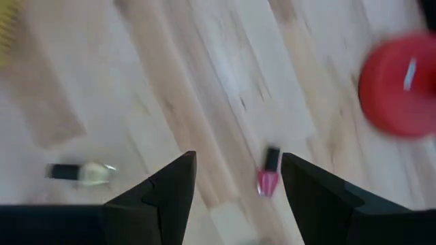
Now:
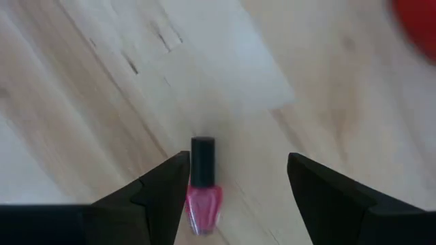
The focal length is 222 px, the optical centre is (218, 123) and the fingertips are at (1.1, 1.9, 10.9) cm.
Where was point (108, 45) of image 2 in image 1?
[232, 90]
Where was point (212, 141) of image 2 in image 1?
[278, 150]
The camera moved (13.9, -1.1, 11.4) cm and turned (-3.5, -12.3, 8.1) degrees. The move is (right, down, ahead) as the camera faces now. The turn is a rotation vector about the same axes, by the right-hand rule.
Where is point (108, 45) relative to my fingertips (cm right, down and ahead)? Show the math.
Same point in image 1: (232, 90)
Lens distortion: small
Corrected for the turn = (232, 90) rotated by (3.5, 12.3, -8.1) degrees = (275, 69)
Shift in x = 275 - 108 = 167 px
Pixels from centre = 275 - 218 = 57 px
Depth = (focal length · move right - pixels from centre · move ahead) / shift = (222 · 13.9 - 57 · 11.4) / 167 = (3085.8 - 649.8) / 167 = 2436 / 167 = 14.6 cm
Right of the camera = (x - centre x) · depth / focal length = (108 - 218) · 14.6 / 222 = -7.2 cm
Down from the camera = (y - centre y) · depth / focal length = (45 - 123) · 14.6 / 222 = -5.1 cm
From the fingertips = (right, down, depth) - fingertips = (-7.2, -5.1, 14.6) - (1.1, 1.9, 10.9) = (-8.3, -7.0, 3.7) cm
Between the fingers? no
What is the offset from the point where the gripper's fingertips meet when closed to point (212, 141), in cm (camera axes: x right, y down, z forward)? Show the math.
Same point in image 1: (278, 150)
Lens distortion: small
Corrected for the turn = (278, 150) rotated by (3.5, 12.3, -8.1) degrees = (335, 125)
Shift in x = 335 - 212 = 123 px
Pixels from centre = 335 - 218 = 117 px
Depth = (focal length · move right - pixels from centre · move ahead) / shift = (222 · 13.9 - 117 · 11.4) / 123 = (3085.8 - 1333.8) / 123 = 1752 / 123 = 14.2 cm
Right of the camera = (x - centre x) · depth / focal length = (212 - 218) · 14.2 / 222 = -0.4 cm
Down from the camera = (y - centre y) · depth / focal length = (141 - 123) · 14.2 / 222 = 1.2 cm
From the fingertips = (right, down, depth) - fingertips = (-0.4, 1.2, 14.2) - (1.1, 1.9, 10.9) = (-1.5, -0.7, 3.3) cm
Between the fingers? no
